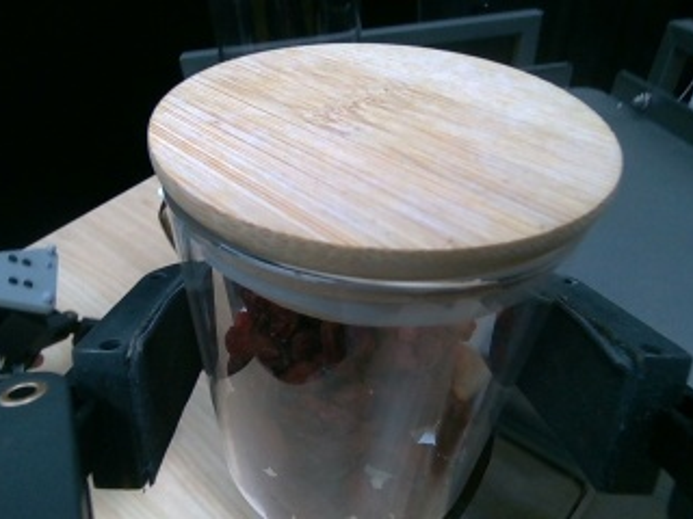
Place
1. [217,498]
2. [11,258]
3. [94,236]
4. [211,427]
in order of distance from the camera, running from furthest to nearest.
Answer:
[94,236] > [211,427] > [217,498] > [11,258]

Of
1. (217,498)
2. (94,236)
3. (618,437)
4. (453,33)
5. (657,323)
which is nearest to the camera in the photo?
(618,437)

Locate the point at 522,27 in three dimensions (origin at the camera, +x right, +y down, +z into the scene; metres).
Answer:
(0.120, -0.160, 0.331)

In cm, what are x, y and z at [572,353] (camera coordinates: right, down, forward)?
(3.6, 1.5, 7.8)

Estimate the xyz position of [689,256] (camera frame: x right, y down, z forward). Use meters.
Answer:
(0.144, -0.001, 0.208)

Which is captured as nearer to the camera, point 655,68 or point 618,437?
point 618,437

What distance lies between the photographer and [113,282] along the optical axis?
41.2 centimetres

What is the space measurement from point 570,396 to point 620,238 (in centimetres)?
16.8

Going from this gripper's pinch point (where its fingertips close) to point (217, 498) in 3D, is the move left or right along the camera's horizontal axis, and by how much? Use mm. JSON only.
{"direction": "left", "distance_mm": 75}

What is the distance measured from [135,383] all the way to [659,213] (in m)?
0.25

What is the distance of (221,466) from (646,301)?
237 millimetres

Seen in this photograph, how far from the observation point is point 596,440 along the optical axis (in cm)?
7.5

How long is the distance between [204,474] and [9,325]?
137 mm

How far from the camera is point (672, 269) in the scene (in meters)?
0.20

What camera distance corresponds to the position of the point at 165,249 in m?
0.44

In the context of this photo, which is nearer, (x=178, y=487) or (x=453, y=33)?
(x=178, y=487)

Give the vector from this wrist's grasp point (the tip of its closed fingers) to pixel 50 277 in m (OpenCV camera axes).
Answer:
(-0.160, 0.003, 0.129)

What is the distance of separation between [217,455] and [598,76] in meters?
2.00

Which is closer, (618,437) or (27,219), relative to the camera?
(618,437)

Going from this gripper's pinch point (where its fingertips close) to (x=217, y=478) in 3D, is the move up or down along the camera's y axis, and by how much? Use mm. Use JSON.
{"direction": "down", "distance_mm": 123}

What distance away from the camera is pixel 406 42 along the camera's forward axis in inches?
13.01

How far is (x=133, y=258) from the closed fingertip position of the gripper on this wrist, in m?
0.38

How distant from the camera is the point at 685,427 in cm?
6.6

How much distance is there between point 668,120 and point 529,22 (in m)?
0.11

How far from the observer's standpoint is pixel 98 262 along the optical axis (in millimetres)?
435

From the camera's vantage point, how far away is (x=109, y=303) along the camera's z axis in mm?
391

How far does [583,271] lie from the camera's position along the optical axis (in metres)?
0.20
